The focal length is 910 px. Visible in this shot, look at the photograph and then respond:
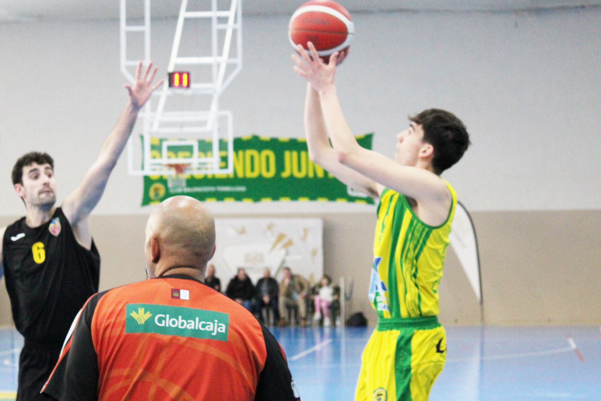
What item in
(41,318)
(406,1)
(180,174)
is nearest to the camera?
(41,318)

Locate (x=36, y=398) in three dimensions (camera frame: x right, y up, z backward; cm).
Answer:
(-126, -94, -433)

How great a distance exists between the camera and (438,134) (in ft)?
12.5

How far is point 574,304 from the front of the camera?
68.1 ft

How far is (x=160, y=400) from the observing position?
2.33m

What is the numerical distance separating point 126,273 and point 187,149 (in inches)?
133

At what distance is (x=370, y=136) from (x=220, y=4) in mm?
4489

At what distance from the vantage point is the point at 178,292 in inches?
94.1

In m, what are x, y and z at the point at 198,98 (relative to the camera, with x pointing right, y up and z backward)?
(-2.41, 2.41, -21.53)

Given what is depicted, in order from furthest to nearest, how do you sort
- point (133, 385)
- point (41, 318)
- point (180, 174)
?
1. point (180, 174)
2. point (41, 318)
3. point (133, 385)

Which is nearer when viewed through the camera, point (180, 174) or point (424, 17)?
point (180, 174)

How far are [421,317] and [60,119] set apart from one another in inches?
753

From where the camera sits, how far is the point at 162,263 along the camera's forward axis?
250 cm

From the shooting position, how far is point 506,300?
20.8 metres

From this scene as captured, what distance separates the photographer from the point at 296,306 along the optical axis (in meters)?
20.1

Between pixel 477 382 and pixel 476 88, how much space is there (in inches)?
448

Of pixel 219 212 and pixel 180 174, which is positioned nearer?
pixel 180 174

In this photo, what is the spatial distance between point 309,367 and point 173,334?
986 cm

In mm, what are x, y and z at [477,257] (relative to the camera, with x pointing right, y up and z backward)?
(4031, -1303, -20880)

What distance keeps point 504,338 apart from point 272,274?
5673mm

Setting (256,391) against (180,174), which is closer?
(256,391)

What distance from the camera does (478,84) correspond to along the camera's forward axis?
68.8 feet

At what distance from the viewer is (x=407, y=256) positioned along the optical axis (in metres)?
3.76
